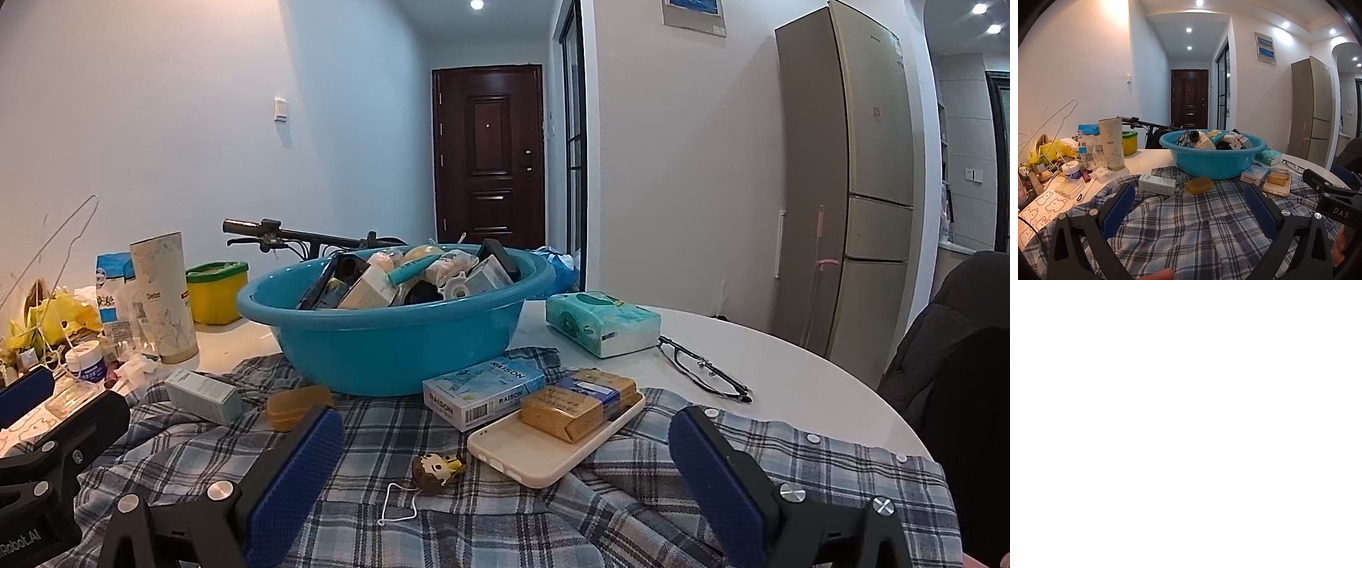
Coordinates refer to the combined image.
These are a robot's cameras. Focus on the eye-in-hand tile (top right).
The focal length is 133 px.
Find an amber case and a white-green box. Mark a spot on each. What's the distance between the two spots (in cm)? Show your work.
Amber case: pixel (1199, 186), depth ≈ 29.4 cm
White-green box: pixel (1156, 185), depth ≈ 26.4 cm
Difference across the image ≈ 9.3 cm
Depth difference = 29.4 − 26.4 = 3.0 cm
Straight-line distance = √(difference across the image² + depth difference²) = √(9.3² + 3.0²) = 9.8 cm
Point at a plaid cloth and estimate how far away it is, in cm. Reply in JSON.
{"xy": [1190, 226], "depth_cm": 19.5}
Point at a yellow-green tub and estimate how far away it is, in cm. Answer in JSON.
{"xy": [1130, 143], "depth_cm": 51.7}
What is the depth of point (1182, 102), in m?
4.112
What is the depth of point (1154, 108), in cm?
236.2
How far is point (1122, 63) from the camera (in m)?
1.009
